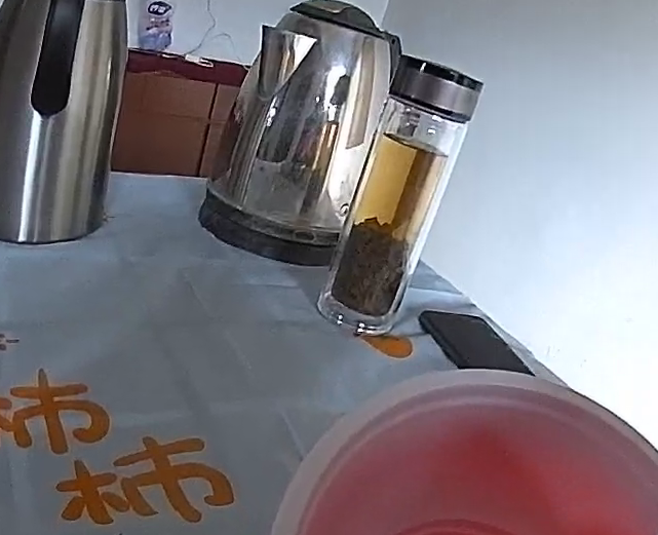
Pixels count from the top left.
1. Where along the depth axis is the steel jug near (46, 96), counting from the camera?
I'd say 16.4 inches.
2. i need the depth for the surface at (301, 67)
It's roughly 21.8 inches from the lens.
3. Roughly how far is the surface at (623, 466) from the surface at (298, 354) in the actual scene?
About 12.1 inches apart.
4. From the kettle near (305, 126), how far is the surface at (586, 145)?
Roughly 58.2 inches.
